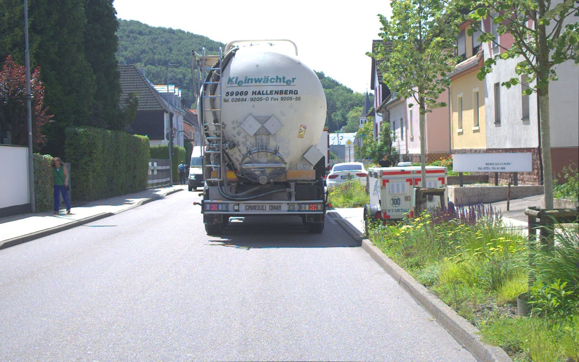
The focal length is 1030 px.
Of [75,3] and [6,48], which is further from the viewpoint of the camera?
[75,3]

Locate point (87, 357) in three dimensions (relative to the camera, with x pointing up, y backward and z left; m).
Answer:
(-1.41, -8.16, 1.58)

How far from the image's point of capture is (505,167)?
3344cm

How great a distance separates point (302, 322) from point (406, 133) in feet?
198

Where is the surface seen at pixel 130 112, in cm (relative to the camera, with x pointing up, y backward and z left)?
(301, -4804, 731)

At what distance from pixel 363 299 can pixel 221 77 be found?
8.56m

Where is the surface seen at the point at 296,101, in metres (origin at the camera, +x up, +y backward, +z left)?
(1.40, -19.14, -0.16)

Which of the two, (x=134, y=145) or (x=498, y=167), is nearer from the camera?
(x=498, y=167)

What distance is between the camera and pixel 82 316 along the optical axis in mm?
10332

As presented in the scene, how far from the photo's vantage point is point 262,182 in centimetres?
1956

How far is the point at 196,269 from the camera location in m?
14.9

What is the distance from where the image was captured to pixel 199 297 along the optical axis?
38.7ft

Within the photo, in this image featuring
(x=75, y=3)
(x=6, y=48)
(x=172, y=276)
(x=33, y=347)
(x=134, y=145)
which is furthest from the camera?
(x=134, y=145)

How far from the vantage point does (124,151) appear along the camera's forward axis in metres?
43.9

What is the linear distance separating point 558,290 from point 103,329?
4.08 meters

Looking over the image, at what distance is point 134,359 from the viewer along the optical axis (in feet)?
26.5

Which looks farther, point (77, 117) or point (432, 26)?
point (77, 117)

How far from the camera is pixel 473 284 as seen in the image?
36.4ft

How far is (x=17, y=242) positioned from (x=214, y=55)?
506cm

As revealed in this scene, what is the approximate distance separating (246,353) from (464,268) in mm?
3784

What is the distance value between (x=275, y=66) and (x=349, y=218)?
365 inches

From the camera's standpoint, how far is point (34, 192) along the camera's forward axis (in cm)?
2893

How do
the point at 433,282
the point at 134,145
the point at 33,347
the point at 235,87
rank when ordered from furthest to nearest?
the point at 134,145 → the point at 235,87 → the point at 433,282 → the point at 33,347
